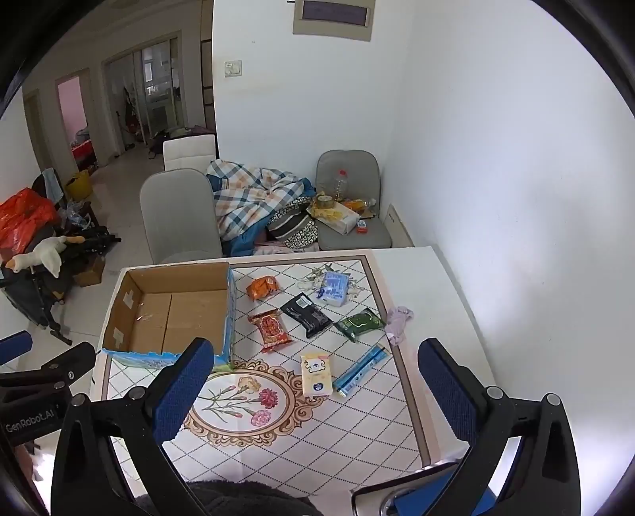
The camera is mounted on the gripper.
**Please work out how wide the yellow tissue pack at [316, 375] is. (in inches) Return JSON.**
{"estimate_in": 2.5}

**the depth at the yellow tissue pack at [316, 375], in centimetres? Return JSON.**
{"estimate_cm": 49.8}

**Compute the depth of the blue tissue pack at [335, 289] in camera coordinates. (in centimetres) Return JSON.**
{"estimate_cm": 68.1}

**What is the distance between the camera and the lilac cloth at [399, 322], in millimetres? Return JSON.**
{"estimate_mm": 614}

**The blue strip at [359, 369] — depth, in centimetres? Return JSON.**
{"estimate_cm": 53.5}

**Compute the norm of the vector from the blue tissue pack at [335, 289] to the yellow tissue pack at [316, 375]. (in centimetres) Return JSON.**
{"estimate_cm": 25.9}

